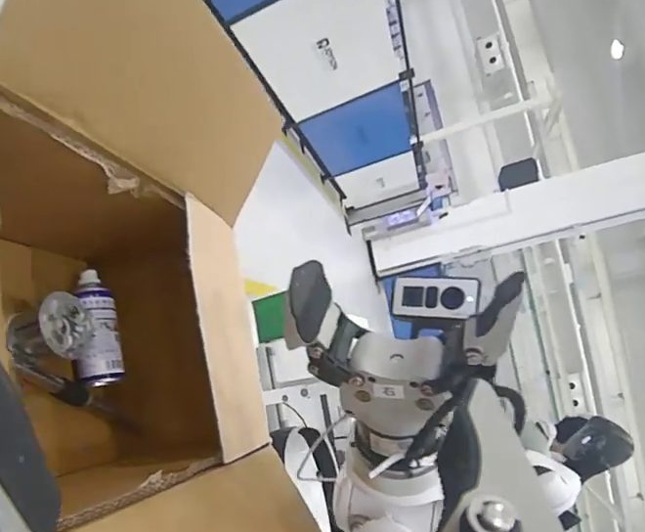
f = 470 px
the spot at [9, 4] distance from viewpoint	8.8in.
the blue label at [98, 327] distance from viewpoint	16.2in.
the spot at [599, 444] depth	74.8in.
